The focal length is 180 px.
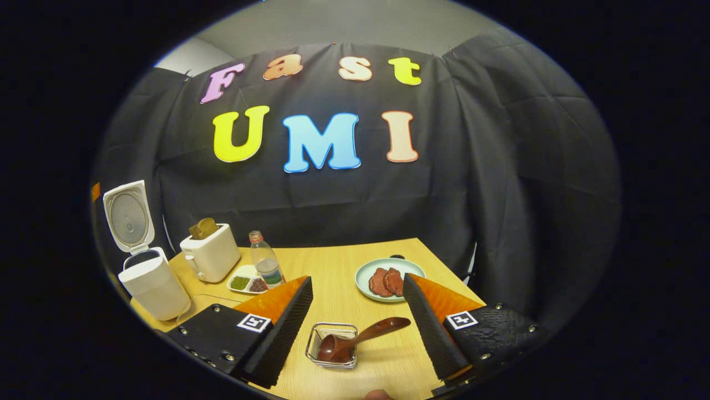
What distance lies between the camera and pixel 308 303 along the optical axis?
0.402ft

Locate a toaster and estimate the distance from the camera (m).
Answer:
(211, 259), 0.374 m

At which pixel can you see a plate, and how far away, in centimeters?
(365, 276), 45.2 centimeters

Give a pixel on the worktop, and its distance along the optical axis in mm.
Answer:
(333, 271), 502 mm

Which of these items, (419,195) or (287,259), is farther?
(419,195)

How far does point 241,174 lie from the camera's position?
26.86 inches

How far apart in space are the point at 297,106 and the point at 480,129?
86.2 centimetres

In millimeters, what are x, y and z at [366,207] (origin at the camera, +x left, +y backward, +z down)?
(-49, -768, 19)

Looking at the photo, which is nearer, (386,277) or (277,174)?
(386,277)

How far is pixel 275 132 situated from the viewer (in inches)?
26.71

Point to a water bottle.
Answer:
(265, 265)

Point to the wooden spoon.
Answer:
[360, 337]

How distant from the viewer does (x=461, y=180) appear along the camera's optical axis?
727 mm

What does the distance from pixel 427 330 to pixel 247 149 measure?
881 mm

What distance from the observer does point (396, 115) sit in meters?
0.73

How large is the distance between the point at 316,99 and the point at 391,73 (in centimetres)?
44.7

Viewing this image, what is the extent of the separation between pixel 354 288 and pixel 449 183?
25.83 inches

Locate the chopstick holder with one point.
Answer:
(352, 364)

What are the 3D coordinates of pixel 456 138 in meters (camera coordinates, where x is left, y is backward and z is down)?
(-0.490, -0.708, -0.360)

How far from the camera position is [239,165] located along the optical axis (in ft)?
2.21

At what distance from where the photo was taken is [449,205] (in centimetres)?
75.5

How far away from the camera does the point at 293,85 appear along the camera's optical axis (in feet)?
2.12

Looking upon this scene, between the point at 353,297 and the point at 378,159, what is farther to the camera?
the point at 378,159
